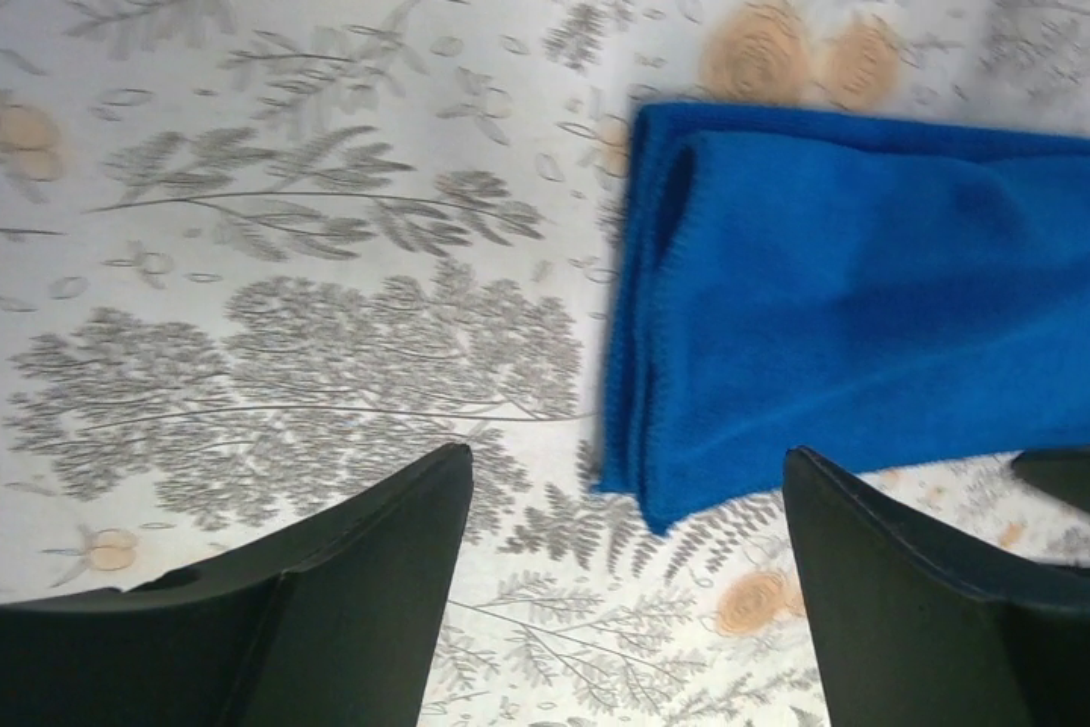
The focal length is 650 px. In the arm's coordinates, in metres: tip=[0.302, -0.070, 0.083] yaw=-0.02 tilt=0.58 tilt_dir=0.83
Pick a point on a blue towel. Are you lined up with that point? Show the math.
Blue towel: at (921, 291)
Going straight down, the gripper lands at: (534, 333)
Error right in the picture: about 0.158 m
Error up in the picture: about -0.004 m
Picture right, in the arm's axes = (cos(yaw), sin(yaw)) = (cos(-0.02), sin(-0.02)) = (1.000, -0.020)
Picture up, in the arm's axes = (-sin(yaw), cos(yaw)) = (0.020, 1.000)
Move = error right * picture right + error up * picture up = 0.158 * (1.000, -0.020) + (-0.004) * (0.020, 1.000) = (0.158, -0.007) m
New position = tip + move = (0.302, -0.070) + (0.158, -0.007) = (0.460, -0.077) m
Distance to move = sqrt(0.158^2 + (-0.007)^2) = 0.158 m
Lined up (within 0.02 m)? 0.158 >= 0.02, so no
